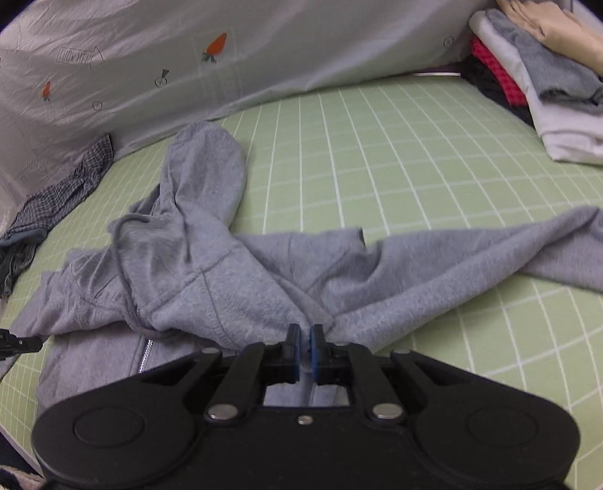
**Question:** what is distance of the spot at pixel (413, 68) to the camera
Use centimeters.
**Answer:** About 42.8 cm.

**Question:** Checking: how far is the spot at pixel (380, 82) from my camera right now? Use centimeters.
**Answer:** About 45.5 cm.

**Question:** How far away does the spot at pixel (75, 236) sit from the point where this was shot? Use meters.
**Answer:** About 0.405 m.

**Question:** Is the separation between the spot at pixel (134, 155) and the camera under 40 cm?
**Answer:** Nope.

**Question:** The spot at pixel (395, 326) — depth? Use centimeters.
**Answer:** About 15.2 cm.

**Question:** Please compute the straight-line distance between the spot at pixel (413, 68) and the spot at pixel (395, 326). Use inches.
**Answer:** About 20.7 in.

